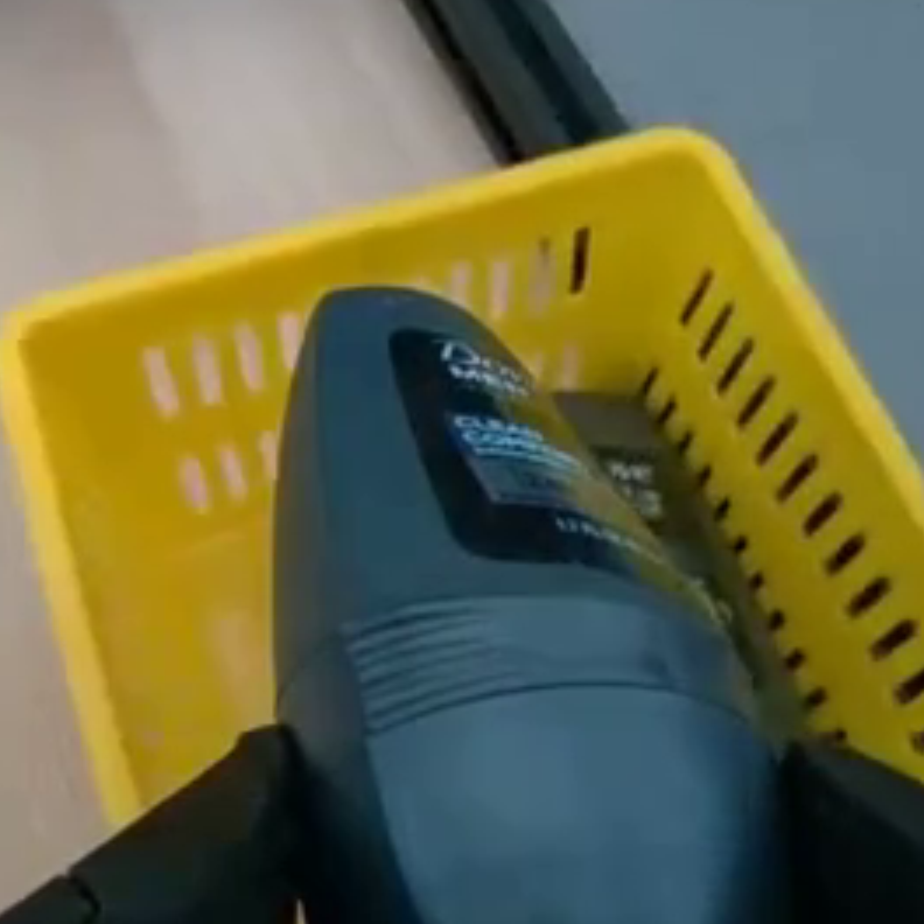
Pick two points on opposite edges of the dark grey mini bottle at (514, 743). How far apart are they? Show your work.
Real size ≈ 4.0 cm
Endpoints: (302, 770), (757, 713)
Size in pixels = √((757 - 302)² + (770 - 713)²) = 459 px
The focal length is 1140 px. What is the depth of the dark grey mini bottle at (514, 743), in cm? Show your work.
Depth = focal length · real size / size in pixels = 1140 · 4.0 / 459 = 9.9 cm
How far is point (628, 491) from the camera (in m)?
0.183
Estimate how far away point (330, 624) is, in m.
0.101
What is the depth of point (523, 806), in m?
0.087
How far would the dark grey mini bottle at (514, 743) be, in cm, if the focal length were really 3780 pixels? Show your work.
Depth = focal length · real size / size in pixels = 3780 · 4.0 / 459 = 32.9 cm
